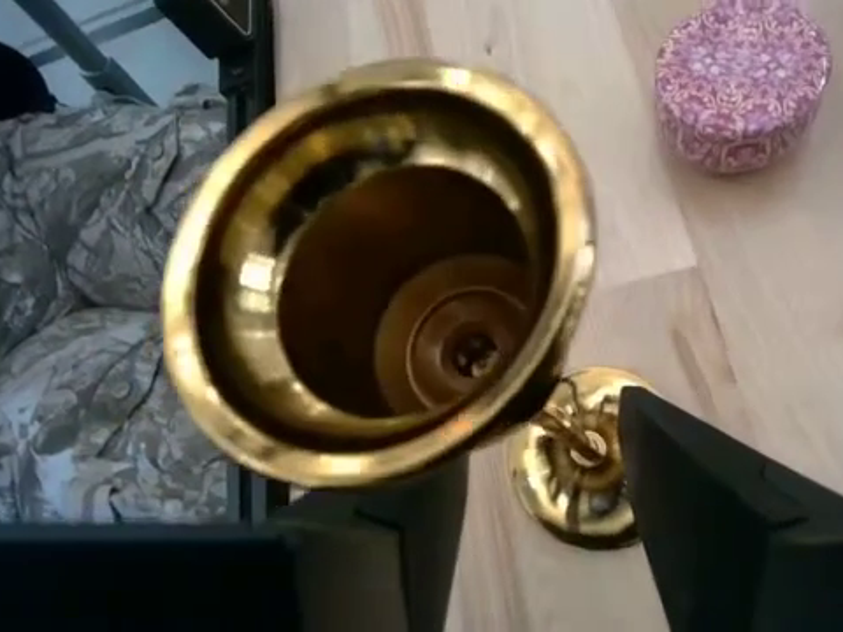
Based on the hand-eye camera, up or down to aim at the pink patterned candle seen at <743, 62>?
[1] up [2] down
1
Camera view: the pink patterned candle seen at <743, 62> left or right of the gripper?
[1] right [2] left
1
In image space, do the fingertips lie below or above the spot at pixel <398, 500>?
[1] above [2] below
1
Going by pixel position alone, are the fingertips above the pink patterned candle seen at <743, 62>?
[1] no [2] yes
1
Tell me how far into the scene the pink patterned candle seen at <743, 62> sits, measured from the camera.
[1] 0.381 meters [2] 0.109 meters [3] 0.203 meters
3
